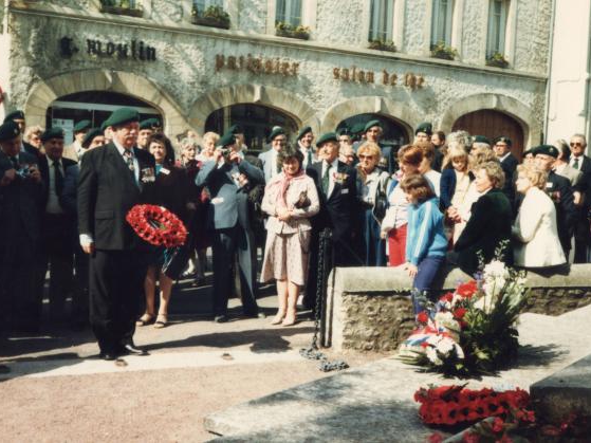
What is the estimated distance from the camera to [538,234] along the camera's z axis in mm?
7779

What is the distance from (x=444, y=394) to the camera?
14.2 feet

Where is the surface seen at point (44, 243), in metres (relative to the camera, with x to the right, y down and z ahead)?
(-2.48, 0.22, 8.23)

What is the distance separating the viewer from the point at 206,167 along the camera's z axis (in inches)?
352

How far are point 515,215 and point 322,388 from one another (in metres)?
4.31

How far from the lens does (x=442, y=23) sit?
23.0 metres

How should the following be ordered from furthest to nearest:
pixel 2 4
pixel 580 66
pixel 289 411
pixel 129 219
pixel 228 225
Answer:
pixel 580 66, pixel 2 4, pixel 228 225, pixel 129 219, pixel 289 411

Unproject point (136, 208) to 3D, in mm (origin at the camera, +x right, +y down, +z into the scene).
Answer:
(-1261, -101, 6610)

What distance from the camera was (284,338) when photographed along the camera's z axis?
7.93m

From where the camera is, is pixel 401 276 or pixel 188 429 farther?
pixel 401 276

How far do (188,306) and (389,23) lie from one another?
14279mm

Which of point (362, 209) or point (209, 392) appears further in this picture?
point (362, 209)

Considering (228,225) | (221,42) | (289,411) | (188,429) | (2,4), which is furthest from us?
(221,42)

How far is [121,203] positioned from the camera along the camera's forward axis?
6709mm

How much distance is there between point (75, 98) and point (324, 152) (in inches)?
395

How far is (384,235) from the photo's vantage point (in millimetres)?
8406

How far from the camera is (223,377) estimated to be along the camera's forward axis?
641 centimetres

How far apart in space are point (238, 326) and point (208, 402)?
9.03ft

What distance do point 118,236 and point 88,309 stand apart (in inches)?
77.8

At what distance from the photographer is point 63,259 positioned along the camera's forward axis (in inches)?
329

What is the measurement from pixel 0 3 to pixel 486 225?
1223 centimetres

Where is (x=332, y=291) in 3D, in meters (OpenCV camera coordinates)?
(0.33, 0.63, 7.55)
